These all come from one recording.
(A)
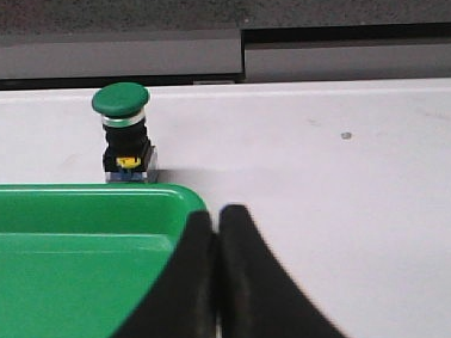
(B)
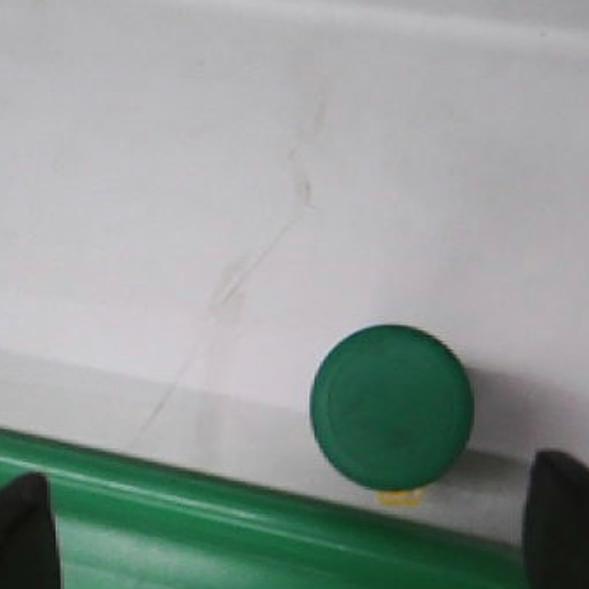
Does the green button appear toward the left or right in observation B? right
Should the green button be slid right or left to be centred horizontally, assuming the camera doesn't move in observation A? right
